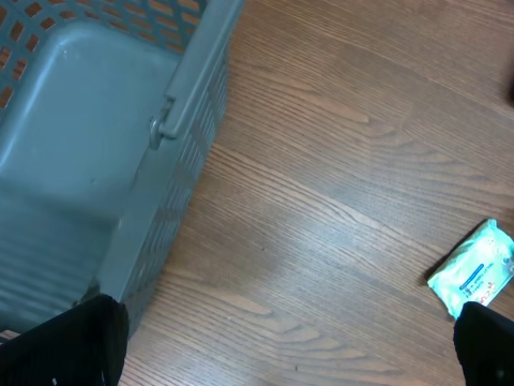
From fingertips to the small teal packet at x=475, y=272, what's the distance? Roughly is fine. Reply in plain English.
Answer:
Roughly 42 centimeters.
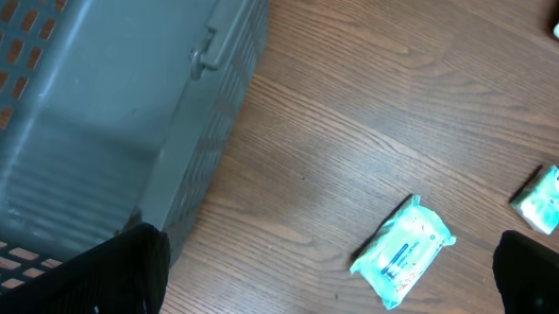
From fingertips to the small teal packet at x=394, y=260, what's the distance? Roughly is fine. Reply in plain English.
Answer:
Roughly 36 centimeters.
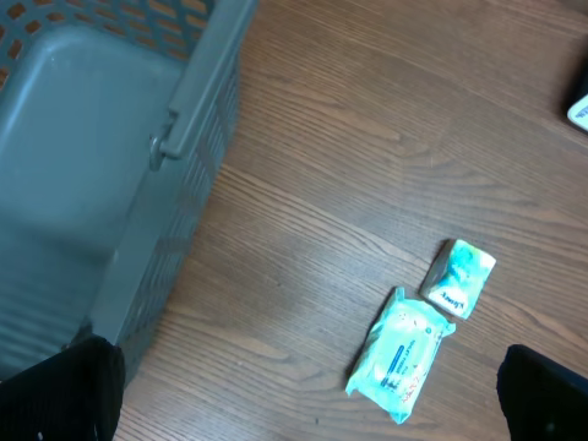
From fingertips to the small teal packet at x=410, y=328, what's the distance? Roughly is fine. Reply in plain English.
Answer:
Roughly 36 centimeters.
